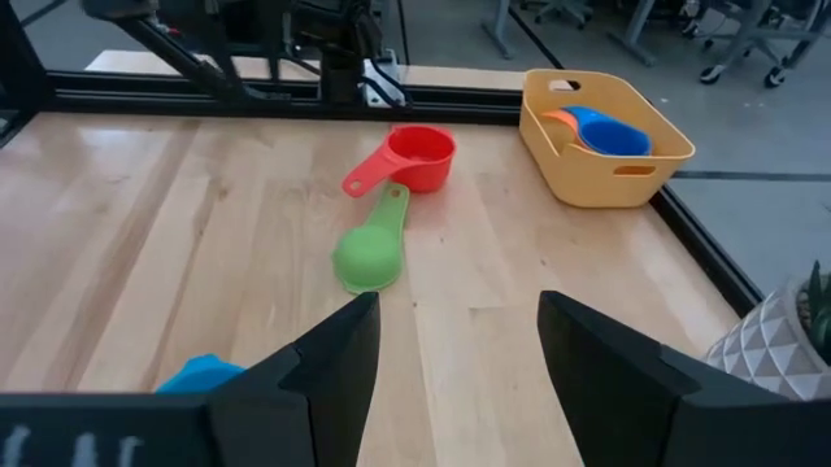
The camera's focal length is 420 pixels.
[request] Is the gripper's horizontal pixel coordinate larger or smaller than the handle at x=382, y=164's, when x is measured from the left edge of the camera image?
[reply] larger
[request] With respect to the handle, does a leftward slide of the gripper in the camera image move it away from it or toward it?
[reply] toward it
[request] Of the two upright gridlines in a rule-of-thirds overlay, which one, left or right, is more distant from the yellow-orange basket at x=595, y=180?
[reply] left
[request] Moving the yellow-orange basket at x=595, y=180 the greatest distance sideways to touch a side border, which border, right or left, would it touch?
[reply] left
